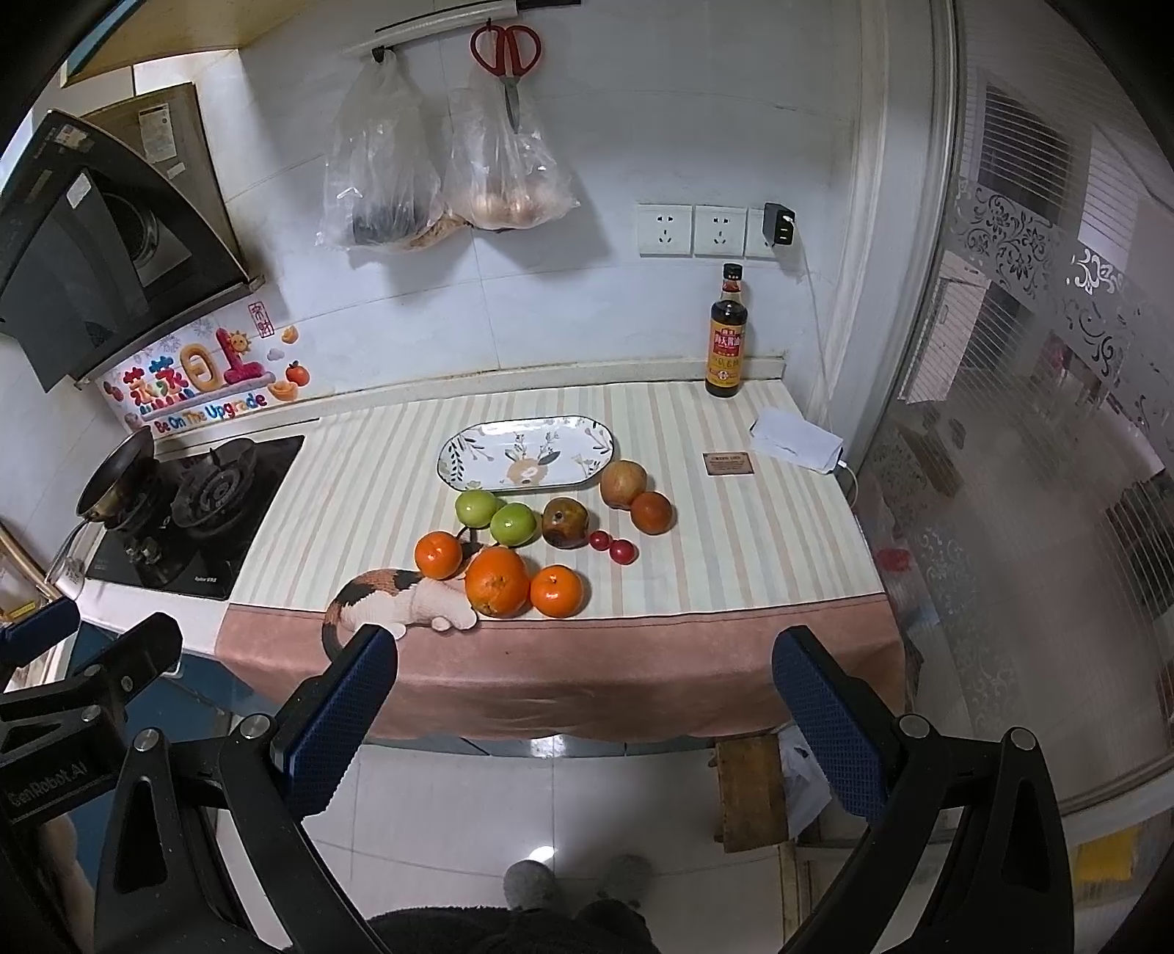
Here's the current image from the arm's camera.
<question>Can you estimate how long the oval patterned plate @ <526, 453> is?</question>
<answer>About 286 mm.</answer>
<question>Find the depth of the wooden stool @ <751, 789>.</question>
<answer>That's 833 mm.</answer>
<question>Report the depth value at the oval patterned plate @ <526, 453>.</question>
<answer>Depth: 721 mm.</answer>
